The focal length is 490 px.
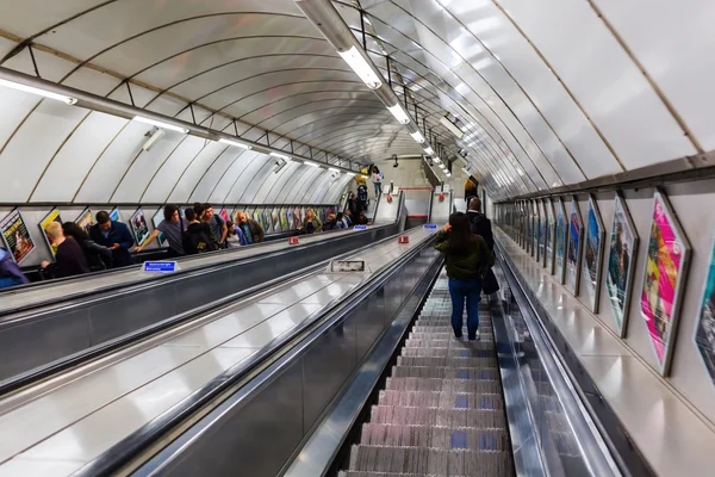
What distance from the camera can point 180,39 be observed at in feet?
31.9

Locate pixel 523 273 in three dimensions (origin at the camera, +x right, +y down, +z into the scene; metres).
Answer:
(2.86, 0.61, 8.49)

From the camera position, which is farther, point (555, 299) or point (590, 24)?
point (555, 299)

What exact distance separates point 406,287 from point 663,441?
6.75 meters

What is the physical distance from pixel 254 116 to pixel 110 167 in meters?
5.19

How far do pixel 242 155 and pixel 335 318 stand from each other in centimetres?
1696

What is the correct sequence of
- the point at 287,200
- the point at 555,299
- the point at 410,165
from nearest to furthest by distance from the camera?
the point at 555,299
the point at 287,200
the point at 410,165

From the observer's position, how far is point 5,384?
2.59 metres

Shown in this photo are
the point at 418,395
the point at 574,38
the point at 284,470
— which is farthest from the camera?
the point at 418,395

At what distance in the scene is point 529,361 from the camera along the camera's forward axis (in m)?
4.10

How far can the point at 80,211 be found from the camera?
13.0 m

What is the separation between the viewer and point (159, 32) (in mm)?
9164

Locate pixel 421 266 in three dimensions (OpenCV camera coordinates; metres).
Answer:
(1.44, 0.63, 11.16)

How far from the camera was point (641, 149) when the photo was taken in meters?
3.25

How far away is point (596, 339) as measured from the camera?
13.2 ft

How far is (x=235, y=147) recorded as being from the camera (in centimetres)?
1886

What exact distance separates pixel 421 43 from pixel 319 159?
18.2 m

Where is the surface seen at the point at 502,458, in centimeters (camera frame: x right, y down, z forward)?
(103, 156, 349)

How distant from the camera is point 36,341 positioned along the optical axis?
14.9ft

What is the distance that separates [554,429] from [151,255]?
14365mm

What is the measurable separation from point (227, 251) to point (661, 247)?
27.2 feet

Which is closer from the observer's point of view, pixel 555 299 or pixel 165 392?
pixel 165 392

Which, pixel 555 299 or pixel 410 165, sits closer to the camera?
pixel 555 299
